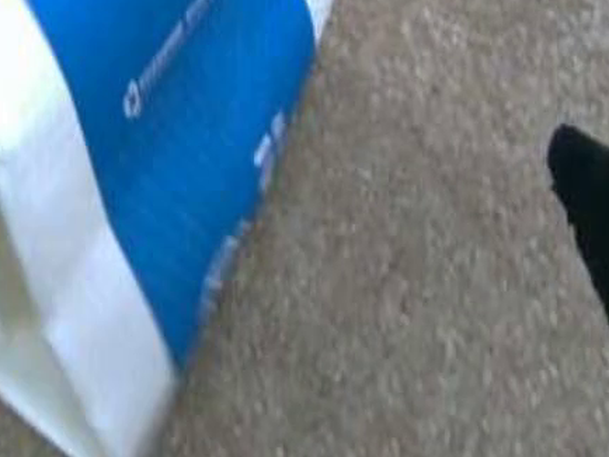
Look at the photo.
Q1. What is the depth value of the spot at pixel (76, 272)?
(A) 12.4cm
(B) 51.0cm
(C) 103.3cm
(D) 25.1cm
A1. (A)

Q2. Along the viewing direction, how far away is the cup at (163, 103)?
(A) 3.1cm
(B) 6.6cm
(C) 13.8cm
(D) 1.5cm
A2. (C)

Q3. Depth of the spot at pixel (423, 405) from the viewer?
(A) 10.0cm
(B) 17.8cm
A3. (B)

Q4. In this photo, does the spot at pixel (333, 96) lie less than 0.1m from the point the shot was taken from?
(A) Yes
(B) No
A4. (B)

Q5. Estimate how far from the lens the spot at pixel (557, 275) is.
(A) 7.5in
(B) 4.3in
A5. (A)

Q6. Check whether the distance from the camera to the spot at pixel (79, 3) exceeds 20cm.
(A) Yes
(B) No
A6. (B)

